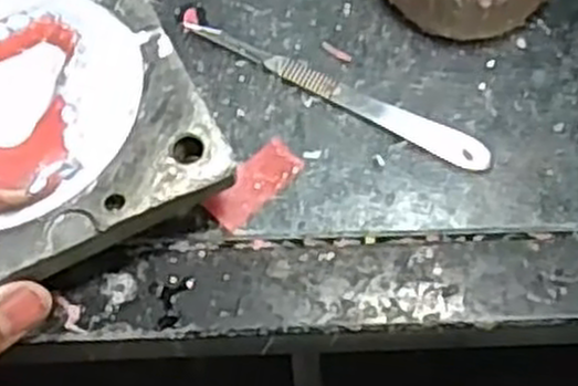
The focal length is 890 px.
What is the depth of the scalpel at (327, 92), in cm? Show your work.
Edges: (186, 12), (491, 167)
True size ≈ 14.0 cm
Size in pixels = √((491 − 186)² + (167 − 12)²) = 342 px
Distance from the camera = focal length × true size ÷ size in pixels = 890 × 14.0 ÷ 342 = 36.4 cm
